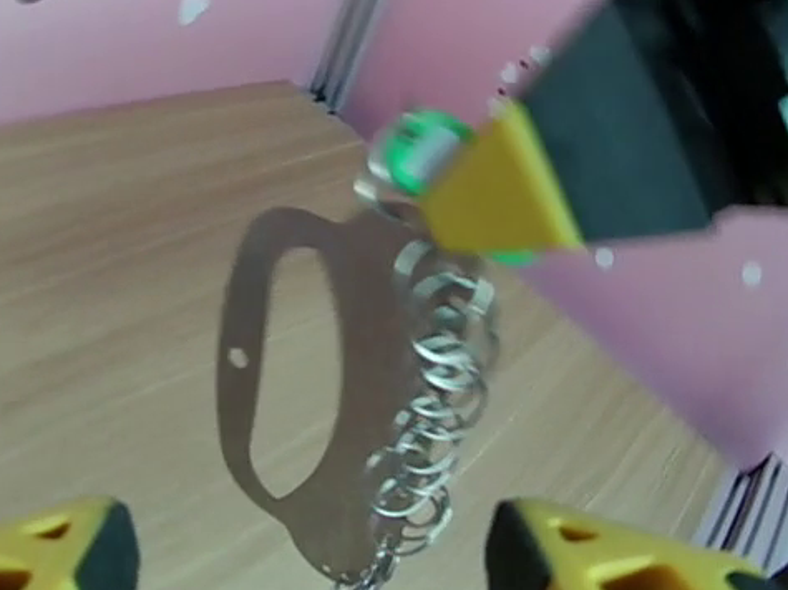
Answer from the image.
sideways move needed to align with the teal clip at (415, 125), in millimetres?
Right 25 millimetres
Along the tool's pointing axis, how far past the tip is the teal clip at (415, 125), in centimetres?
10.4 centimetres
